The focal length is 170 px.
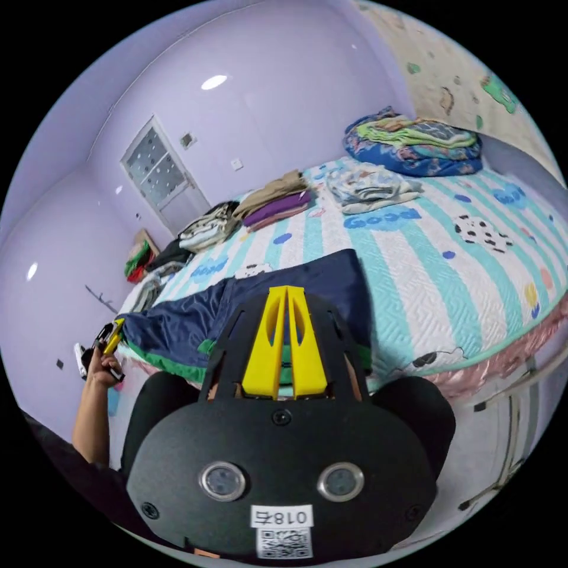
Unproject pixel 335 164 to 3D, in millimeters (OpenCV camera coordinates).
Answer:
(472, -1165, 1256)

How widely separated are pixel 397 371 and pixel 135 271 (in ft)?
11.074

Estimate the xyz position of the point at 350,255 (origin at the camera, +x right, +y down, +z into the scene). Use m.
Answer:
(0.160, -0.082, 0.385)

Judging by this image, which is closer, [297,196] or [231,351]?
[231,351]

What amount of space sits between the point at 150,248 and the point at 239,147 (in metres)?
2.283

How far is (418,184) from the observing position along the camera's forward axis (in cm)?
49.3

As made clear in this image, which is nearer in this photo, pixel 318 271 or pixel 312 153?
pixel 318 271

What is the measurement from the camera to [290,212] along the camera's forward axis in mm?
784

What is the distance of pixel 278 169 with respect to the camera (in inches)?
62.48

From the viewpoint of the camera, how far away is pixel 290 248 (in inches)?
23.93

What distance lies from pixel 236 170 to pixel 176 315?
6.051ft

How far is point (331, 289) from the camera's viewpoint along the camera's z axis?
35.0cm

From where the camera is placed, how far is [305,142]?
52.41 inches

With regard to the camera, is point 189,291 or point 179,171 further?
point 179,171

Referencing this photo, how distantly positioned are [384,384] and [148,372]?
1.077 m

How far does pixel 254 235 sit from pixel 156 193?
7.630ft

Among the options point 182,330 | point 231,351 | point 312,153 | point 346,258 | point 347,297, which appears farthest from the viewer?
point 312,153

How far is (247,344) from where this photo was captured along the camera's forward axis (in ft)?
0.250

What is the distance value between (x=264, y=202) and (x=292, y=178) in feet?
0.684

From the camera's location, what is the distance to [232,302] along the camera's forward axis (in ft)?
1.540

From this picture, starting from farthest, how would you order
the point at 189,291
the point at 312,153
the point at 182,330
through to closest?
the point at 312,153 → the point at 189,291 → the point at 182,330

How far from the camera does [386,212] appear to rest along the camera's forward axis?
517 millimetres

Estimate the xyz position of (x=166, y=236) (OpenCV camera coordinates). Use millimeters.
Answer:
(-2035, -902, 2359)
